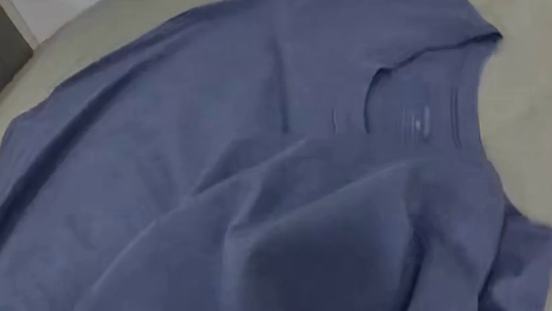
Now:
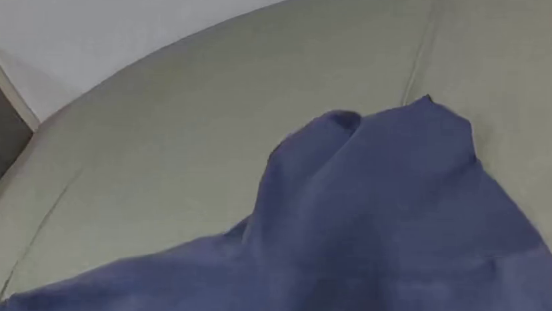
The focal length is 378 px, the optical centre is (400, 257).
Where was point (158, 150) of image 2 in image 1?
out of view
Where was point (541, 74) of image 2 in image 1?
out of view
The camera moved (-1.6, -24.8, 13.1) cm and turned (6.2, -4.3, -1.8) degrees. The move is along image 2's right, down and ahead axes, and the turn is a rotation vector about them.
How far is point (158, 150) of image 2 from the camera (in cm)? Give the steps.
In image 1: out of view, so can't triangulate
Estimated depth ≈ 37.9 cm
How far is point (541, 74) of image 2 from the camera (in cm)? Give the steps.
In image 1: out of view, so can't triangulate
Estimated depth ≈ 32.3 cm
